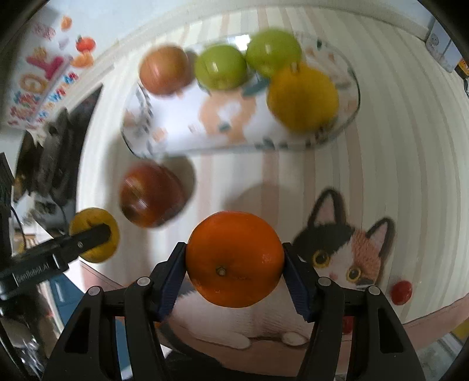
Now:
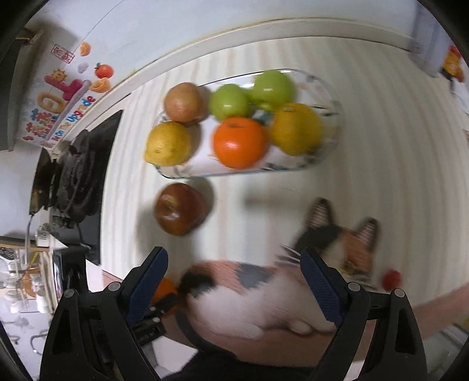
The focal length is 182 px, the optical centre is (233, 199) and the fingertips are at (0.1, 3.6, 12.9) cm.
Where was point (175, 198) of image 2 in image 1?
[141, 182]
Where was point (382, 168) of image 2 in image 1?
[399, 159]
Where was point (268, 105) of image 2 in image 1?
[268, 67]
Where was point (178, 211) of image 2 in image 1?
[146, 197]
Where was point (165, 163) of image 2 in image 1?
[137, 139]
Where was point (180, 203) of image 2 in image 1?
[148, 189]
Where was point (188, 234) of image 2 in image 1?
[161, 225]
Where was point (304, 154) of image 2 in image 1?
[310, 131]
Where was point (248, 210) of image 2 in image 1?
[235, 199]
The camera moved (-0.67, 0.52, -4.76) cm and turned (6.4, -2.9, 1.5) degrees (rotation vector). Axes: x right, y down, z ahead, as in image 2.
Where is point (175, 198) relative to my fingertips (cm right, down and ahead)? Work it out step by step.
Same point in image 1: (141, 182)
Lens distortion: too large to triangulate
Depth ≈ 19.3 cm
Right of the camera = (x − centre x) × depth / focal length = (175 − 233) × 19.3 / 182 = -6.2 cm
Down from the camera = (y − centre y) × depth / focal length = (198 − 199) × 19.3 / 182 = -0.1 cm
From the fingertips = (right, down, depth) − fingertips = (-6.2, -0.1, 19.3) − (0.1, 3.6, 12.9) = (-6.3, -3.7, 6.4) cm
Is that point where the fingertips would close? no
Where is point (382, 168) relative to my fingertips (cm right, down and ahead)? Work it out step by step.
Same point in image 1: (399, 159)
Lens distortion: too large to triangulate
Depth ≈ 16.5 cm
Right of the camera ≈ 18.4 cm
Down from the camera ≈ -3.8 cm
From the fingertips = (right, down, depth) − fingertips = (18.4, -3.8, 16.5) − (0.1, 3.6, 12.9) = (18.3, -7.4, 3.6) cm
Is that point where the fingertips would close? no
